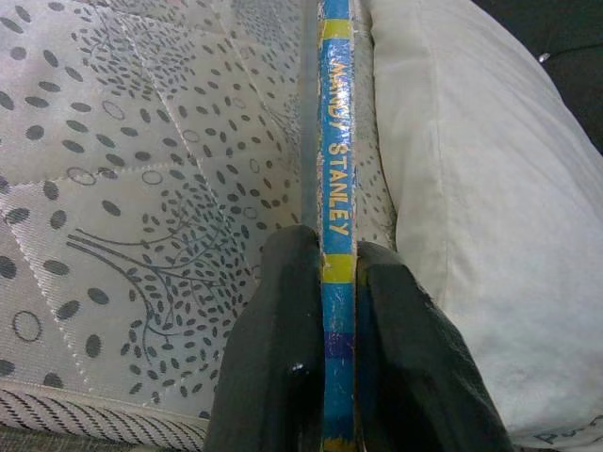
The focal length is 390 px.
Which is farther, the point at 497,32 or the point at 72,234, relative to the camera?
the point at 497,32

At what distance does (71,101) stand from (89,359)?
0.111m

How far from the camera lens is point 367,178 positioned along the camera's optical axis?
1.197ft

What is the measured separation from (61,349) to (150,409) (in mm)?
38

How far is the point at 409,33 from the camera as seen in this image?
486 mm

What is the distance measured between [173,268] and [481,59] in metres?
0.398

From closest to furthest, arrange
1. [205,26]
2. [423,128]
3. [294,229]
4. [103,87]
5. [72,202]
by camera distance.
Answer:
1. [294,229]
2. [72,202]
3. [103,87]
4. [205,26]
5. [423,128]

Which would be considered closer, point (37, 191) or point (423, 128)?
point (37, 191)

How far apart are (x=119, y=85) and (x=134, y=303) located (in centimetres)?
11.1

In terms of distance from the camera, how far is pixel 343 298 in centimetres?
7.6

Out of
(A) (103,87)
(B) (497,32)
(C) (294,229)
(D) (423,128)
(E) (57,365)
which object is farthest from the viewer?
(B) (497,32)

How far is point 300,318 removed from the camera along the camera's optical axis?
0.063 metres

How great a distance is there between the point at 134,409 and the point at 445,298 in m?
0.222

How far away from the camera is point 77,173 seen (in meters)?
0.158

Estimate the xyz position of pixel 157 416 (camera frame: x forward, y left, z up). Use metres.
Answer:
(0.143, 0.055, -0.071)

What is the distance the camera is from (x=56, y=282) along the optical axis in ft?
0.450

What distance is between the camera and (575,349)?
251 millimetres

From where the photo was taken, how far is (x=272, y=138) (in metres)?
0.268

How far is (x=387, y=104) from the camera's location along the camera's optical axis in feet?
1.482

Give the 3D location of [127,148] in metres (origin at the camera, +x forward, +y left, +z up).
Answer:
(0.180, 0.083, 0.037)

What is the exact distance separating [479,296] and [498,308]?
0.014 m

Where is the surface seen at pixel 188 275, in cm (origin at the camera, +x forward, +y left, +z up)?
(17.5, 5.3, -2.2)

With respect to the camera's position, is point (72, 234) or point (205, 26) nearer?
point (72, 234)
